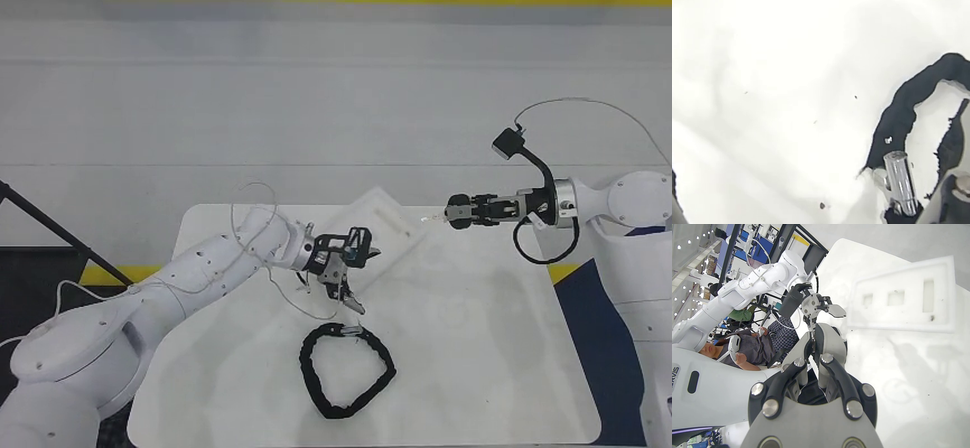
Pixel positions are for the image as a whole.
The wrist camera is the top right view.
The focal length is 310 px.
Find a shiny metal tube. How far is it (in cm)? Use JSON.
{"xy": [900, 181], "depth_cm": 24.4}
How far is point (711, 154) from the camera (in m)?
0.271
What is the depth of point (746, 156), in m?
0.294
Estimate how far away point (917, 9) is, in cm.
33.7
